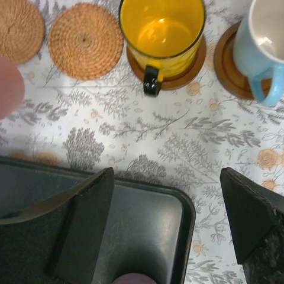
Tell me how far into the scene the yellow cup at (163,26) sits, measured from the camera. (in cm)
Measured from the camera, the yellow cup at (163,26) is 30.8 cm away.
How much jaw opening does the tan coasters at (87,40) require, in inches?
To grasp the tan coasters at (87,40), the gripper must open about 4.1 in.
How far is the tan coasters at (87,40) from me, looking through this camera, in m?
Along the camera's viewing axis, the tan coasters at (87,40) is 0.321 m out.
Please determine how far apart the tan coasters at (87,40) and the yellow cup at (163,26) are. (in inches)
In the real scene, the tan coasters at (87,40) and the yellow cup at (163,26) are separated by 4.2 in, point to point.
